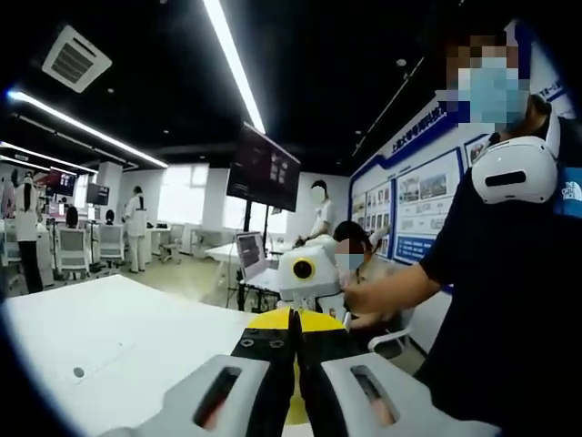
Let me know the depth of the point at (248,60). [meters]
About 1.58 m.
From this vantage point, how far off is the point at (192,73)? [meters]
About 1.67 m.
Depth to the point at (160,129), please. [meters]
About 2.96 m.
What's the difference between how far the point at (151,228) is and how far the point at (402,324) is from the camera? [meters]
About 2.72 m.
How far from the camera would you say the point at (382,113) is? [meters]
About 2.23 m.
